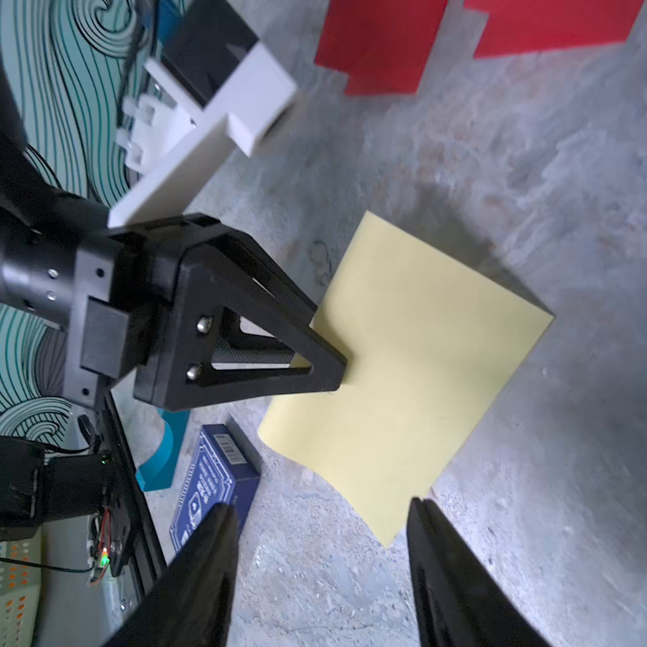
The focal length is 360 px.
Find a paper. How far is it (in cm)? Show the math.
Location: (433, 333)
Opposite edges: (333, 485), (460, 264)
Span in pixels = sqrt((460 - 333)^2 + (485 - 264)^2) = 255 px
Actual span ≈ 11.6 cm
Distance = focal length * actual span / span in pixels = 360 * 11.6 / 255 = 16.4 cm
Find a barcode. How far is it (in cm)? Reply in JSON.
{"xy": [225, 441], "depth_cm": 25.9}
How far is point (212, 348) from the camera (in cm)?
16.4
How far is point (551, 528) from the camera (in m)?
0.12
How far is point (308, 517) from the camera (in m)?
0.20
